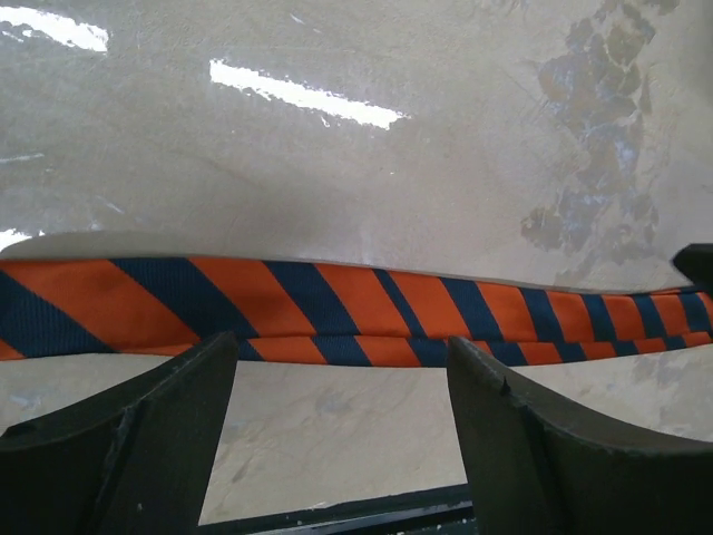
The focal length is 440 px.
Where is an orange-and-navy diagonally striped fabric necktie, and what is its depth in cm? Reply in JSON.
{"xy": [303, 312], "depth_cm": 20.4}
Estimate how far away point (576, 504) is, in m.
0.061
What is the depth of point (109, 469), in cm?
7.3
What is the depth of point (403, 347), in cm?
23.8
